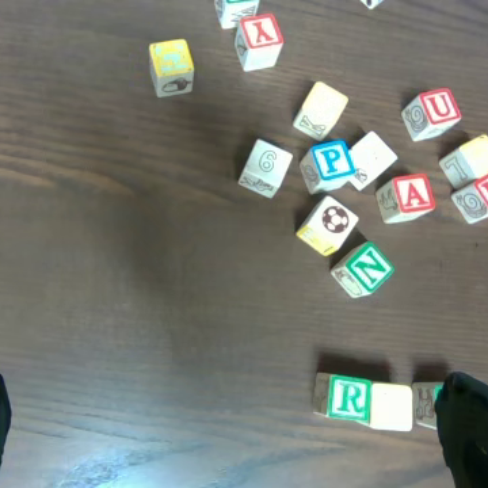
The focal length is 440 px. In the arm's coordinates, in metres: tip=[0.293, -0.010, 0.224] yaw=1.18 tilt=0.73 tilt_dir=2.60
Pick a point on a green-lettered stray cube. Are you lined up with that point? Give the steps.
Green-lettered stray cube: pixel (343, 393)
Where the gripper would land if lowered vertically: (172, 373)
Gap right in the picture ≈ 0.116 m
Gap up in the picture ≈ -0.011 m
Picture right, in the arm's axes = (cos(yaw), sin(yaw)) = (cos(1.18), sin(1.18)) = (0.381, 0.925)
Picture up, in the arm's axes = (-sin(yaw), cos(yaw)) = (-0.925, 0.381)
Move = gap right × picture right + gap up × picture up = 0.116 × (0.381, 0.925) + (-0.011) × (-0.925, 0.381) = (0.054, 0.103) m
Goal = tip + move = (0.293, -0.010) + (0.054, 0.103) = (0.347, 0.093) m
Length of the move = √(0.054² + 0.103²) = 0.116 m
Lined up (within 0.02 m)? 0.116 ≥ 0.02, so no
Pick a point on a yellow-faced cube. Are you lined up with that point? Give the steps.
Yellow-faced cube: pixel (171, 65)
Where the gripper would land if lowered vertically: (172, 373)
Gap right in the picture ≈ -0.011 m
Gap up in the picture ≈ 0.230 m
Picture right, in the arm's axes = (cos(yaw), sin(yaw)) = (cos(1.18), sin(1.18)) = (0.381, 0.925)
Picture up, in the arm's axes = (-sin(yaw), cos(yaw)) = (-0.925, 0.381)
Move = gap right × picture right + gap up × picture up = -0.011 × (0.381, 0.925) + 0.230 × (-0.925, 0.381) = (-0.217, 0.077) m
Goal = tip + move = (0.293, -0.010) + (-0.217, 0.077) = (0.076, 0.067) m
Length of the move = √((-0.217)² + 0.077²) = 0.230 m
Lined up (within 0.02 m)? 0.230 ≥ 0.02, so no
